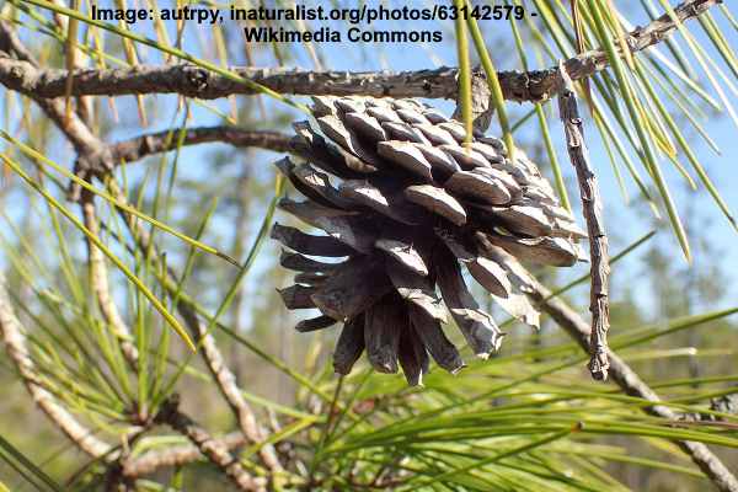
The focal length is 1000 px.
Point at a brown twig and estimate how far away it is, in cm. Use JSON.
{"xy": [591, 220], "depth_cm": 17.1}
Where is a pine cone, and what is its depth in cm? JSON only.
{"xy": [412, 233], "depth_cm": 20.1}
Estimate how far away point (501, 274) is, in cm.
19.3
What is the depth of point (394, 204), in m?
0.194
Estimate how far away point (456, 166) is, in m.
0.188
